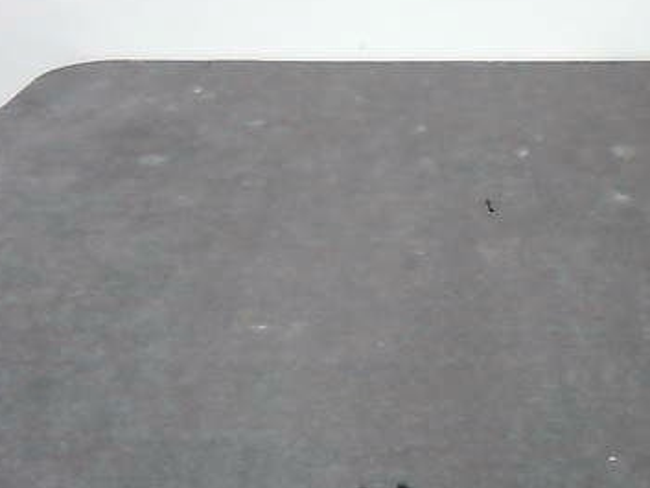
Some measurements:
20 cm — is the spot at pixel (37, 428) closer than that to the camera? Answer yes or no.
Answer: no
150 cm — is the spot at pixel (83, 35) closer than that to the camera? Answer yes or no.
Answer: yes
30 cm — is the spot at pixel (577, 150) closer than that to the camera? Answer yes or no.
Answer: no
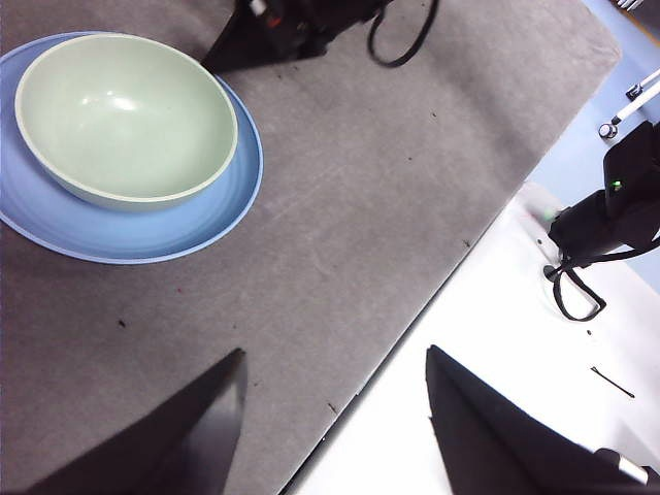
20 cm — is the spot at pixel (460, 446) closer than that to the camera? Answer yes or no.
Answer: yes
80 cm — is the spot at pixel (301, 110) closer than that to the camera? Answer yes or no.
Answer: yes
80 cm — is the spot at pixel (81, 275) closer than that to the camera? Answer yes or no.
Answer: yes
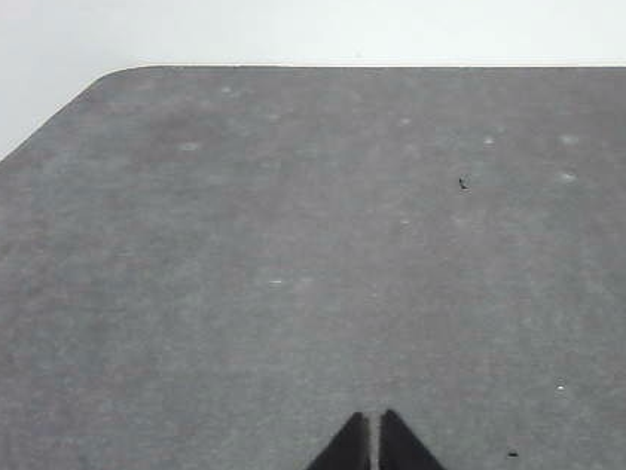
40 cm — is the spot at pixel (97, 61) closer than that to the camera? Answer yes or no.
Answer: no
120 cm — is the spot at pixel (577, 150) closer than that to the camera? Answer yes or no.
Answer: yes
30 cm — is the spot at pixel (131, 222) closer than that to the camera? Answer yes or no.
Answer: no
